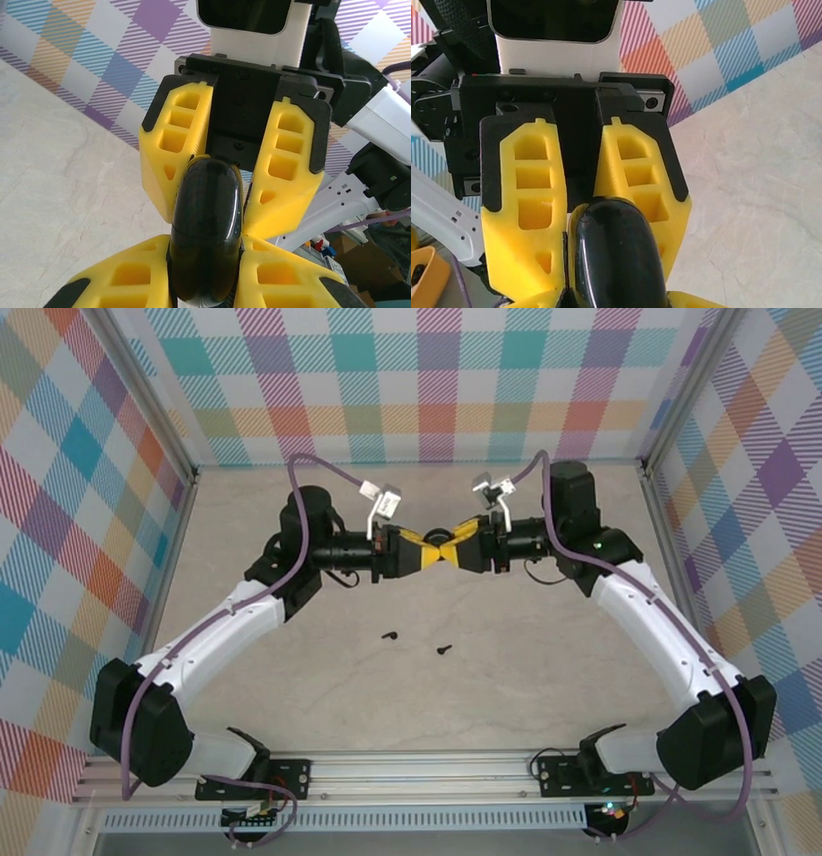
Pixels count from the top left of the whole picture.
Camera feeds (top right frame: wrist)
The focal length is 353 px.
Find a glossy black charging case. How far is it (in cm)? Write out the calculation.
Pixel: (615, 261)
Edges: (572, 297), (666, 291)
Span in the image = sqrt((666 - 572)**2 + (297 - 291)**2) = 94 px
Real span ~ 2.1 cm
Depth = focal length * real span / span in the image = 353 * 2.1 / 94 = 7.9 cm
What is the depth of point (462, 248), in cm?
48.2
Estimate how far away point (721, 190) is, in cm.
54.9
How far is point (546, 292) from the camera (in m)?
0.088
